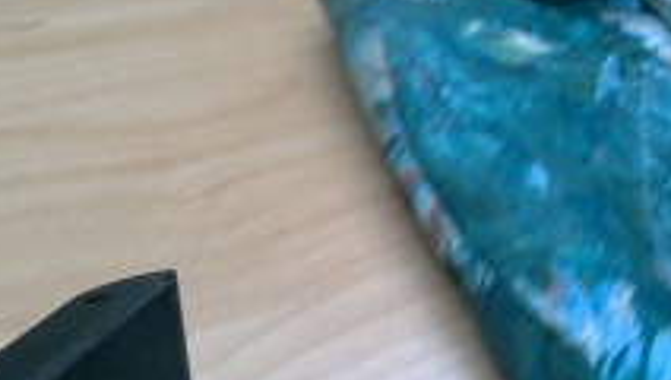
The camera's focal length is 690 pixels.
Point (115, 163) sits 21.8 centimeters from the camera.
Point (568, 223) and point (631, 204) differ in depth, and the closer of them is point (568, 223).
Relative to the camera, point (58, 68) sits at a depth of 25.3 centimeters.
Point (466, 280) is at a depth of 16.7 centimeters.
